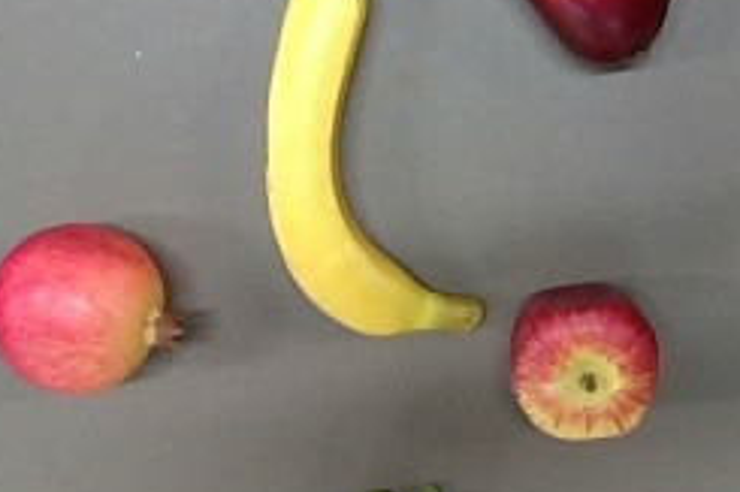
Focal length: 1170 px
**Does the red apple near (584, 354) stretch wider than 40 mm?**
Yes

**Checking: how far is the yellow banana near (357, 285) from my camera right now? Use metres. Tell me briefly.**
The depth of the yellow banana near (357, 285) is 0.534 m.

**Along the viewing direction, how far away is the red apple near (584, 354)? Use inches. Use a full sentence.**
The z-distance from the camera to the red apple near (584, 354) is 19.9 in.

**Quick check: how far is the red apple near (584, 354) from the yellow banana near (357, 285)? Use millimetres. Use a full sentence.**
The yellow banana near (357, 285) lies at a distance from the red apple near (584, 354) of about 107 mm.

